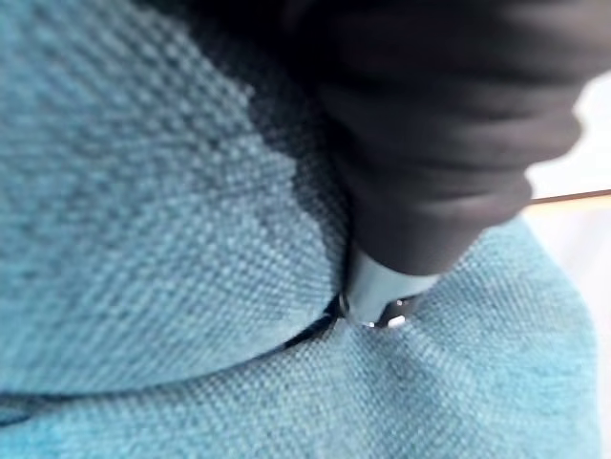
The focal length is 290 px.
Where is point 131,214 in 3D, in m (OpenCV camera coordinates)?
(-0.032, -0.004, 0.051)

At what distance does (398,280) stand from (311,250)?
23 mm

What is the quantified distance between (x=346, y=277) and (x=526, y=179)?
0.046m

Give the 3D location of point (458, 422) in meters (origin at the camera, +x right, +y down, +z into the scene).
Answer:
(0.041, 0.051, 0.081)

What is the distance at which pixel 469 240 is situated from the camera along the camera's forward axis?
0.213 ft

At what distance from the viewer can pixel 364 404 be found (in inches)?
3.22

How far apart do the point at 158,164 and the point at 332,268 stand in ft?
0.146

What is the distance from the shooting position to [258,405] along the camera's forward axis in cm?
7.2

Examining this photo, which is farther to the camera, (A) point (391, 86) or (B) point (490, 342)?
(B) point (490, 342)

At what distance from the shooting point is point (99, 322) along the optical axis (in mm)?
54

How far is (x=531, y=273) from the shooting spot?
0.088m

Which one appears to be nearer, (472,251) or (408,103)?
(408,103)

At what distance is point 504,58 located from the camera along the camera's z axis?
39mm

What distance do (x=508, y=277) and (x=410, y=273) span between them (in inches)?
1.49

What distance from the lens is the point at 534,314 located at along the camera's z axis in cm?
8.8

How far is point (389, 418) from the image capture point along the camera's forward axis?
0.267ft

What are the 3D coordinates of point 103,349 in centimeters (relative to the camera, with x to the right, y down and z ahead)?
(-4.1, 2.1, 5.6)

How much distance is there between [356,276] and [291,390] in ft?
0.111

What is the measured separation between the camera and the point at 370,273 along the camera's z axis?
0.235ft

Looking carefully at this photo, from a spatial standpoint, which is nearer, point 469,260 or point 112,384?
point 112,384
